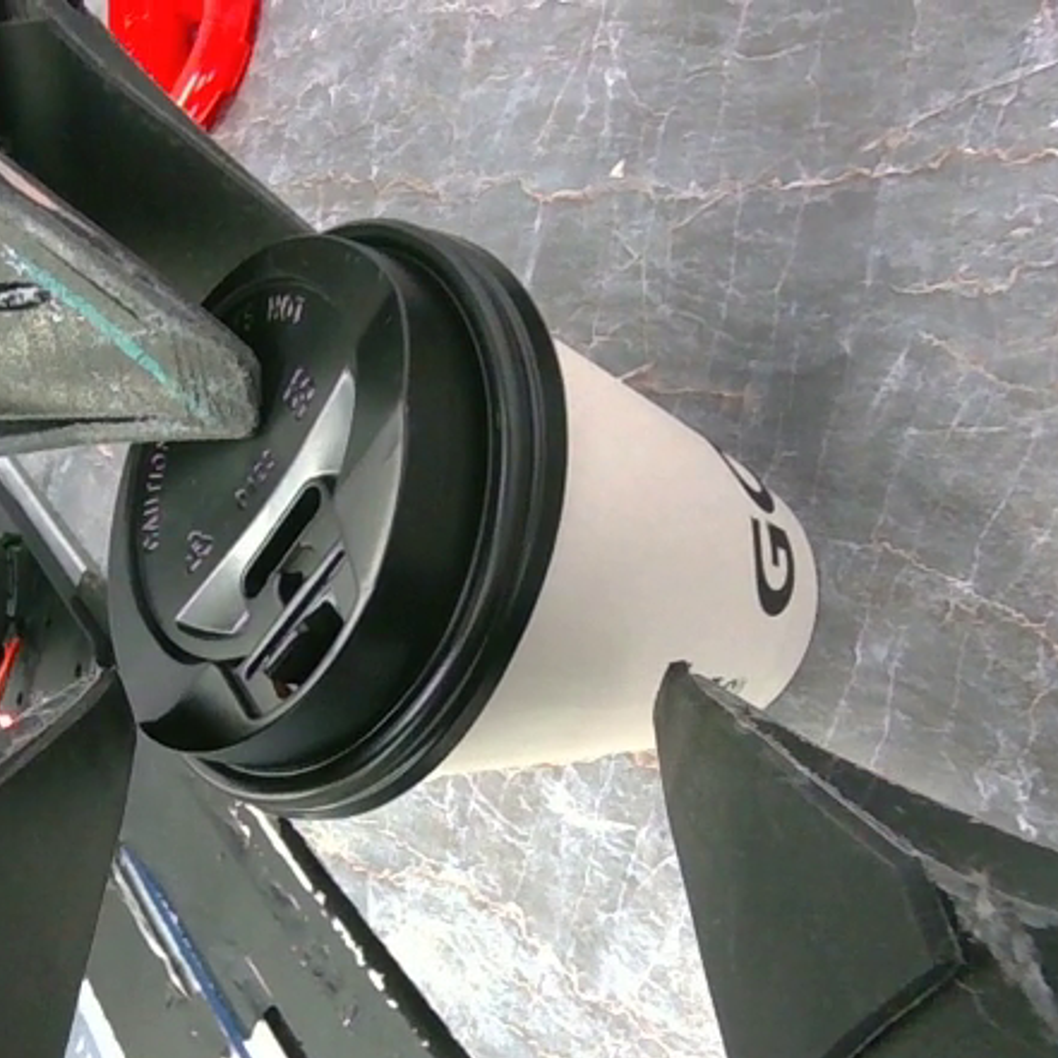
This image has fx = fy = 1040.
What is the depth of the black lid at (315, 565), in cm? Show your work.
Actual size ≈ 8.3 cm
Edges: (210, 775), (474, 248)
Size in pixels = √((474 − 210)² + (775 − 248)²) = 589 px
Distance = focal length × actual size ÷ size in pixels = 1040 × 8.3 ÷ 589 = 14.7 cm
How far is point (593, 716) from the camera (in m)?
0.159
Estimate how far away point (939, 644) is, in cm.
19.4
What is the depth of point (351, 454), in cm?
13.6
